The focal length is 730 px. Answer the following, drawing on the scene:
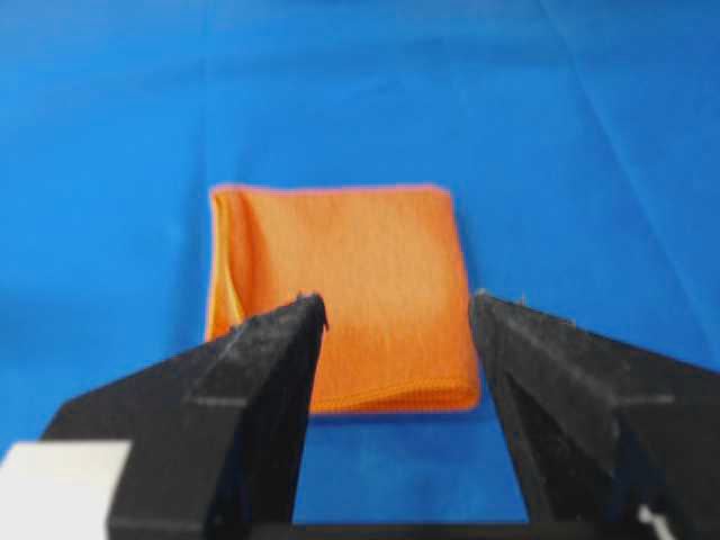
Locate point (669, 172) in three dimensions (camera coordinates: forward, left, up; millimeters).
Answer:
(465, -200, 69)

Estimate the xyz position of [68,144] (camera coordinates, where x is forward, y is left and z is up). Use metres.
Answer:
(0.482, 0.189, 0.090)

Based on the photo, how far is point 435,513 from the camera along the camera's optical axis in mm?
317

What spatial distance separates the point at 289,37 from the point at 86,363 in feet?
1.04

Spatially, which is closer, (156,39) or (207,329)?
(207,329)

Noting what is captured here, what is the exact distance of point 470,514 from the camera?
12.48 inches

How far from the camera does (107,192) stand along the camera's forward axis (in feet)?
1.48

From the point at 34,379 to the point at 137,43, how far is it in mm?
307

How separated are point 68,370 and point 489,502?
21.3 cm

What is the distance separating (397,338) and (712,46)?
38.1 cm

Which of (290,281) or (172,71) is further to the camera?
(172,71)

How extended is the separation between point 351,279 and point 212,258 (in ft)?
0.27

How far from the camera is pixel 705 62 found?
54.6cm

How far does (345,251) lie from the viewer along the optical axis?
1.340 feet

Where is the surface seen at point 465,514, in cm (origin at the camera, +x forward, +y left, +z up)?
(31.7, -4.8, -10.2)

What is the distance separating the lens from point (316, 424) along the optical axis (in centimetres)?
34.7

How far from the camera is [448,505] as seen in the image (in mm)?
319

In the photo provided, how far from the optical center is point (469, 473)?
330 mm

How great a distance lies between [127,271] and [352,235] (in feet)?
0.42

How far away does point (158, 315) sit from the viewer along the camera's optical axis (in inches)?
15.25
